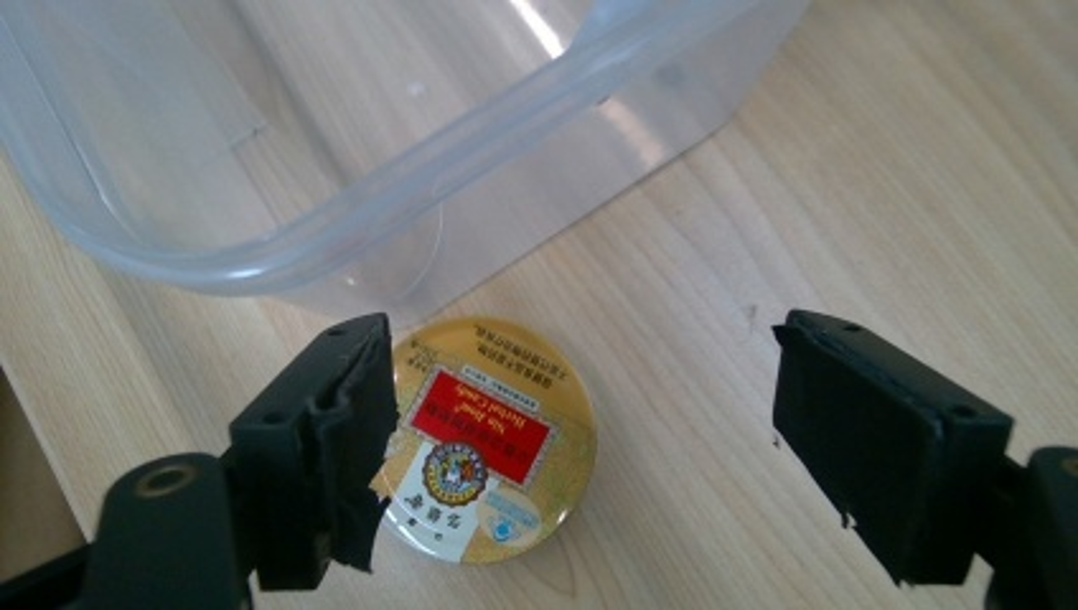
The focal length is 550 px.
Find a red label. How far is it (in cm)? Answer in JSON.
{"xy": [461, 415], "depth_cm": 15.7}
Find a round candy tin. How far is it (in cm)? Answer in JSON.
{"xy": [484, 476], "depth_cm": 15.4}
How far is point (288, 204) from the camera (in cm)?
19.4
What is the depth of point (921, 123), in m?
0.20
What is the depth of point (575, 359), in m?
0.18
